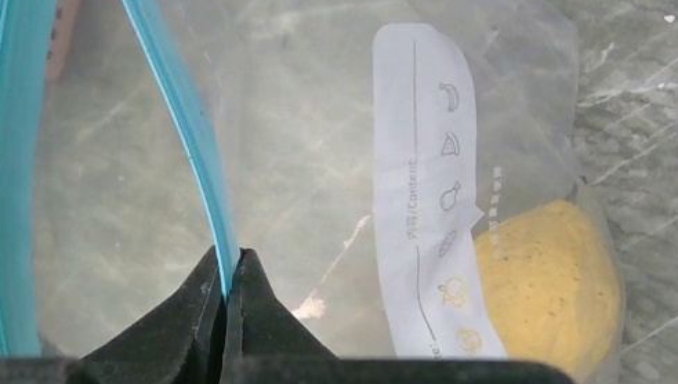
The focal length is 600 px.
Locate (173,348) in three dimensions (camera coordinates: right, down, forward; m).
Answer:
(-0.023, 0.022, 0.080)

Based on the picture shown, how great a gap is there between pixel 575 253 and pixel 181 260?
0.719 feet

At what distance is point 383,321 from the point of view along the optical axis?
13.18 inches

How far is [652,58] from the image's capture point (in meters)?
0.327

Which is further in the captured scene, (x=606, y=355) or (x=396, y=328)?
(x=396, y=328)

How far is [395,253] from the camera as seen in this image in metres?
0.338

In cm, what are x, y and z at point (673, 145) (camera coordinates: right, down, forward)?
(16.3, -2.3, 31.9)

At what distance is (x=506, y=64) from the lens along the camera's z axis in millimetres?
342

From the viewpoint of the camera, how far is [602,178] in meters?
0.324

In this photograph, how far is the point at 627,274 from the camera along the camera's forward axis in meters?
0.315

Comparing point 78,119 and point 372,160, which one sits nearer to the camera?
point 372,160

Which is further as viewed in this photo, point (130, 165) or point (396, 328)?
point (130, 165)

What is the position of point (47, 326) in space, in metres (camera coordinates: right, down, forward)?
(-0.196, 0.091, 0.380)

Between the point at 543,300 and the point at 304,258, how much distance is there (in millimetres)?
131

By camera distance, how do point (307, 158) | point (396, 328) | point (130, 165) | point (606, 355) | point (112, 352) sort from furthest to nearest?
point (130, 165)
point (307, 158)
point (396, 328)
point (606, 355)
point (112, 352)

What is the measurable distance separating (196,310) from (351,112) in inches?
10.71

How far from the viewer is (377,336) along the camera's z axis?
13.17 inches

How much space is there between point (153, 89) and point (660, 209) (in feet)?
0.981

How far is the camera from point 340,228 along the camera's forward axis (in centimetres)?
34.8

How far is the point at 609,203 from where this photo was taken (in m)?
0.321

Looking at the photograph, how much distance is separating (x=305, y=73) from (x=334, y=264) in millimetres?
117

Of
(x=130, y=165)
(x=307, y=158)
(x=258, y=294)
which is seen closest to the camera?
(x=258, y=294)
